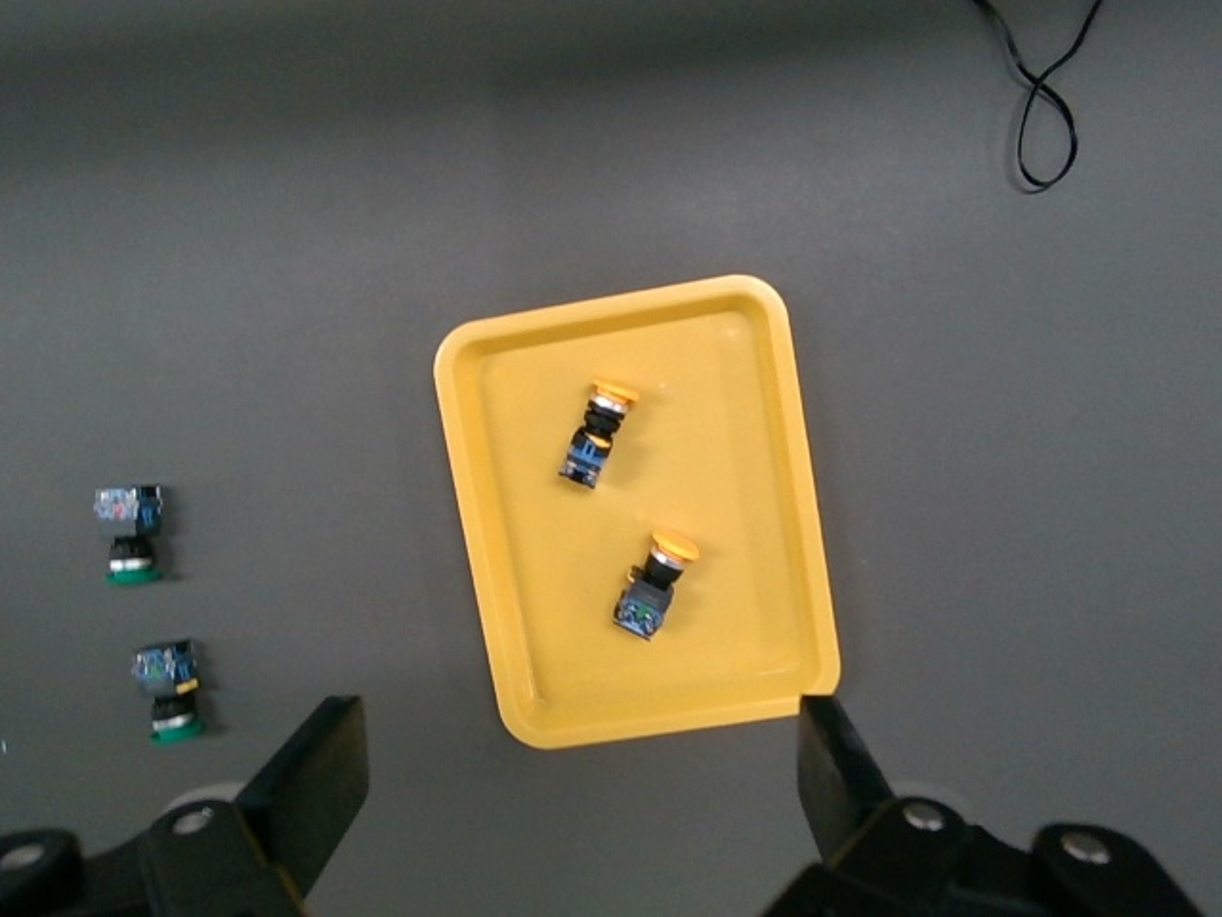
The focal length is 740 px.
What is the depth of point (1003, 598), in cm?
57.1
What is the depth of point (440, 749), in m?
0.612
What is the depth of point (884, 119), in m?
0.543
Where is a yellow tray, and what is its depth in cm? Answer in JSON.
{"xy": [711, 459], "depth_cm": 57.4}
